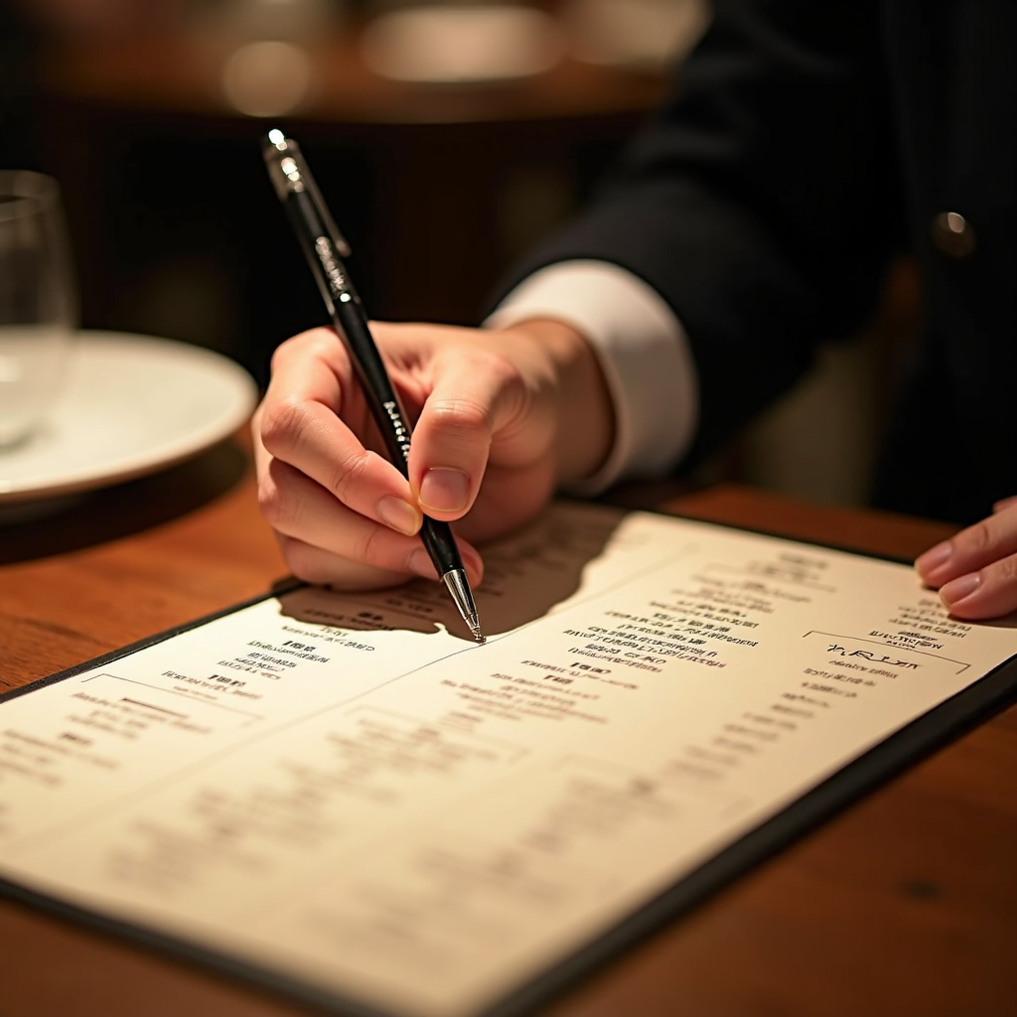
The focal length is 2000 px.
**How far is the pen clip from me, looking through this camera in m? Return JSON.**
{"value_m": 0.495}

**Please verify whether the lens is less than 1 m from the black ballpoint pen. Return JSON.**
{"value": true}

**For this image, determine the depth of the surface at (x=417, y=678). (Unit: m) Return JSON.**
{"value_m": 0.412}

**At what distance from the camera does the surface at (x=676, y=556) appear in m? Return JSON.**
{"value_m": 0.476}

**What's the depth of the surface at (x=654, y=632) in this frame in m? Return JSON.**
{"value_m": 0.432}

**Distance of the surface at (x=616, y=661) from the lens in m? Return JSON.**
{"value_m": 0.418}

